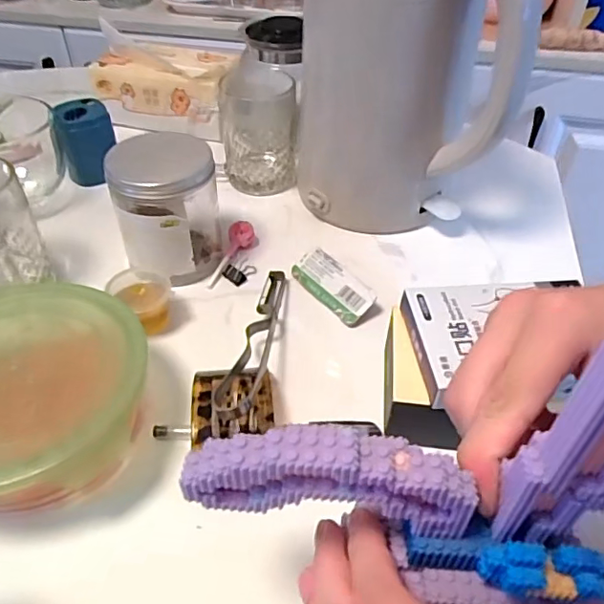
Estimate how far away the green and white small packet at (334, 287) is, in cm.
45.0
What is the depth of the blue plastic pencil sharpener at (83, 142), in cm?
55.8
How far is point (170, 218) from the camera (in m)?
0.41
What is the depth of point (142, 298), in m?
0.41
